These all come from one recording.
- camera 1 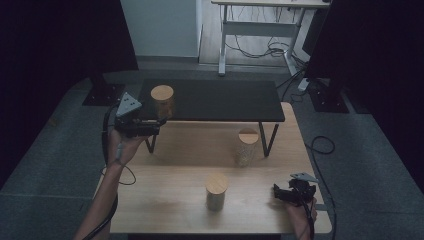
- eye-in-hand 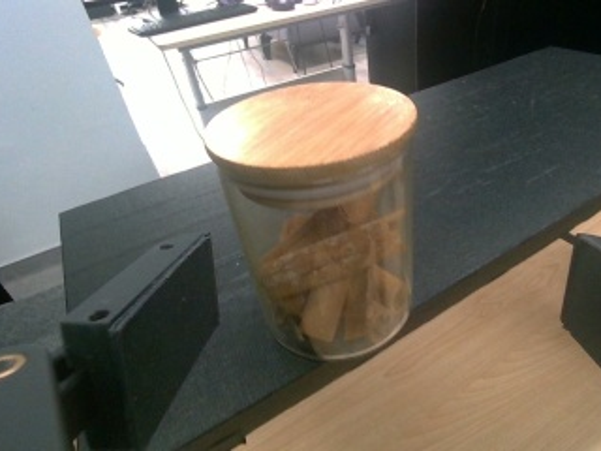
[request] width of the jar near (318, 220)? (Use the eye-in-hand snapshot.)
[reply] 5.7cm.
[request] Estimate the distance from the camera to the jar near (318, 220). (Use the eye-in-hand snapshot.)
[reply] 11.6cm.
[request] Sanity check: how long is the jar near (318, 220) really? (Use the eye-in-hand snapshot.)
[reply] 10.0cm.
